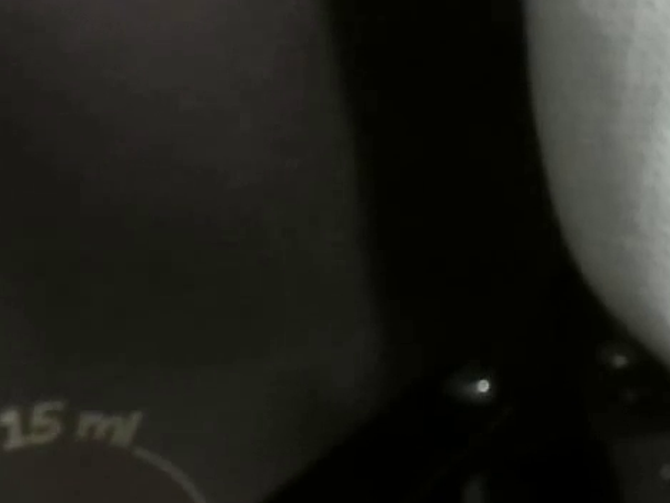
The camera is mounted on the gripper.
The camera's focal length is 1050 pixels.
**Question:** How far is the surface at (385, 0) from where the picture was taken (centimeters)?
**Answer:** 15.0

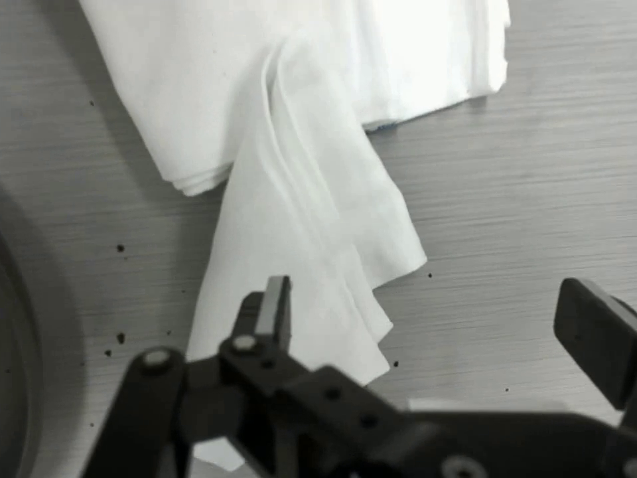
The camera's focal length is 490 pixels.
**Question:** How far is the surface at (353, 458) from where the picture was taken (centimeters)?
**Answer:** 8.0

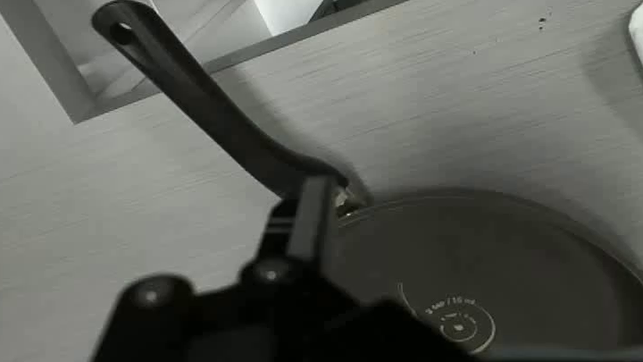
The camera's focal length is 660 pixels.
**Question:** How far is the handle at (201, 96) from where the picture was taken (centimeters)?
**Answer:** 39.4

